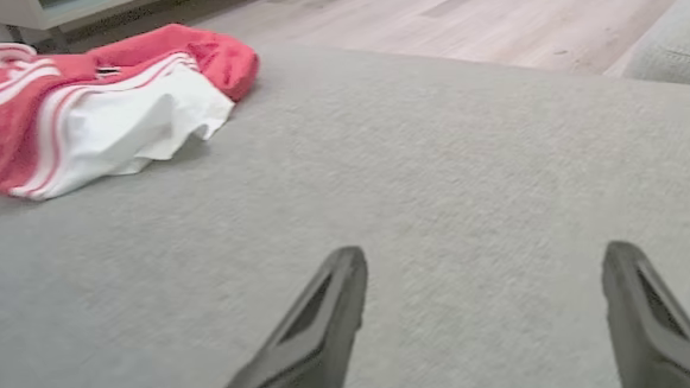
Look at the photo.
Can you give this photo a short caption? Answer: A crumpled red and white piece of fabric lies on a grey textured surface in front of a robot gripper.
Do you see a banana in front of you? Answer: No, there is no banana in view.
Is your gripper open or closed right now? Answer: My gripper is open, with its two fingers spread apart.
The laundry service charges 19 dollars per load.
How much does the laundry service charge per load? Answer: 19 dollars
Find the distance between the surface at <619, 18> and the surface at <633, 298>. (Unit: m) Answer: 1.696 m
